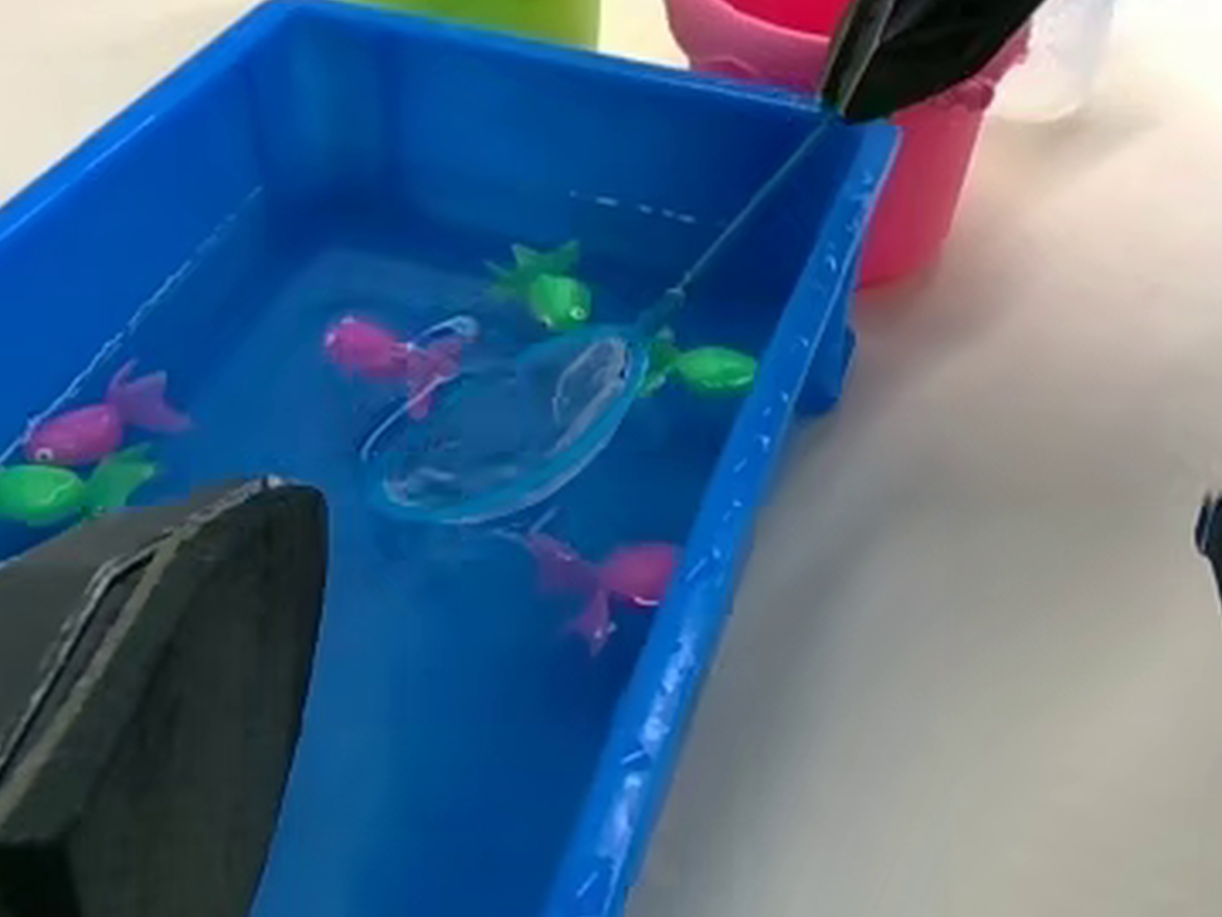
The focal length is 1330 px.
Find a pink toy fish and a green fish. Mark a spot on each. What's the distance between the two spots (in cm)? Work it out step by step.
Pink toy fish: at (79, 436), depth: about 29.8 cm
Green fish: at (554, 297), depth: about 36.1 cm
Difference in the image plane: about 10.6 cm
Depth difference = 36.1 - 29.8 = 6.3 cm
Straight-line distance = sqrt(difference in the image plane^2 + depth difference^2) = sqrt(10.6^2 + 6.3^2) = 12.3 cm
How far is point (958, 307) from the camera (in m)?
0.40
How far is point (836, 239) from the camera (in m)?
0.28
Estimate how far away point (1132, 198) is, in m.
0.46
